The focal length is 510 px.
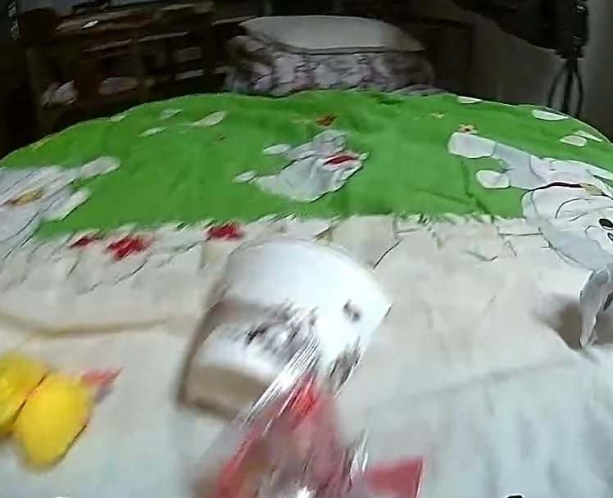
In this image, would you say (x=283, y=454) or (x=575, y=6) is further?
(x=575, y=6)

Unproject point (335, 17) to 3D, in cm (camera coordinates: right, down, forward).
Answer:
(13.0, -103.4, 206.7)

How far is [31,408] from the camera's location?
17.1 centimetres

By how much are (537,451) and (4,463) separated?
0.232 meters

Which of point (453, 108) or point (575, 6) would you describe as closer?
point (453, 108)

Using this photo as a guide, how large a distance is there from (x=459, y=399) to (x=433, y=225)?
0.565 feet

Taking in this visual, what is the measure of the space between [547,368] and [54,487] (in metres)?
0.236

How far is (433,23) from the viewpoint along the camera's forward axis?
2.218 m

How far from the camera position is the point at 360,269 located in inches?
9.46

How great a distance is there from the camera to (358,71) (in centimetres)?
191.3

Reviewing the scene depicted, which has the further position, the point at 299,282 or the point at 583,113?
the point at 583,113

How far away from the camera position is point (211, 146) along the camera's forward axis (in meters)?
0.525

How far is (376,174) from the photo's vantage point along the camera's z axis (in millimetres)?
437

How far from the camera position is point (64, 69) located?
5.241 feet

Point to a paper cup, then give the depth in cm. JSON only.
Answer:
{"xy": [274, 316], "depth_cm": 20.5}

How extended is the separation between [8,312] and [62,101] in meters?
1.597

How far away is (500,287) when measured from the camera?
29.1 cm

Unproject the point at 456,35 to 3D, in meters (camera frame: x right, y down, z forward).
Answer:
(0.694, -1.038, 2.171)
